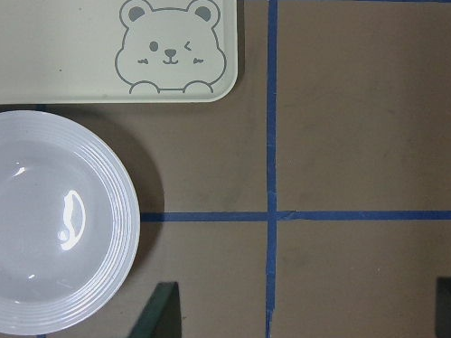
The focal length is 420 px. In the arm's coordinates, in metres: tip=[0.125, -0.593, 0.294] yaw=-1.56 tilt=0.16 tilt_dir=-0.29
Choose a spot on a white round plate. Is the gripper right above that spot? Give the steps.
White round plate: at (61, 211)
Going straight down, the gripper lands at: (273, 203)
Error right in the picture ≈ -0.224 m
Error up in the picture ≈ -0.003 m
Picture right, in the arm's axes = (cos(yaw), sin(yaw)) = (cos(-1.56), sin(-1.56)) = (0.011, -1.000)
Picture up, in the arm's axes = (-sin(yaw), cos(yaw)) = (1.000, 0.011)
Move = error right · picture right + error up · picture up = -0.224 · (0.011, -1.000) + (-0.003) · (1.000, 0.011) = (-0.005, 0.224) m
Goal = tip + move = (0.125, -0.593) + (-0.005, 0.224) = (0.120, -0.369) m
Distance to move = √((-0.005)² + 0.224²) = 0.224 m
Lined up (within 0.02 m)? 0.224 ≥ 0.02, so no
